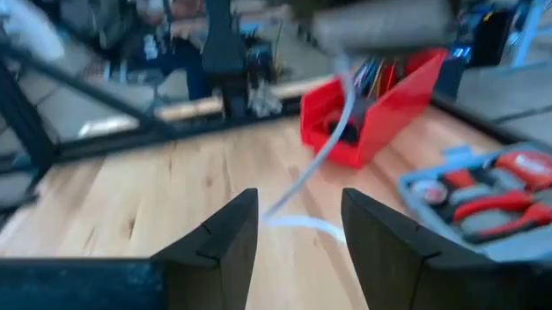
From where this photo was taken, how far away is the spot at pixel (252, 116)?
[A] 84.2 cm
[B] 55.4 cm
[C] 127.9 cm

B

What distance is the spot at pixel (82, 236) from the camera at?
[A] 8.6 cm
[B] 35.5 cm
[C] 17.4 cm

B

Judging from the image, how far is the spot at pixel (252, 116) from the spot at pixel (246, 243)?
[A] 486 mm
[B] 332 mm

A

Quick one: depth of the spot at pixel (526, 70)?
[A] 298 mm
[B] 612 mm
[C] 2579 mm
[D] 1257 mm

C

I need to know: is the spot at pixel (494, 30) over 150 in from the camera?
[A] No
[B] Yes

A

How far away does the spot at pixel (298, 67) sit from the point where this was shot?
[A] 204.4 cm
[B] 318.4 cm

B

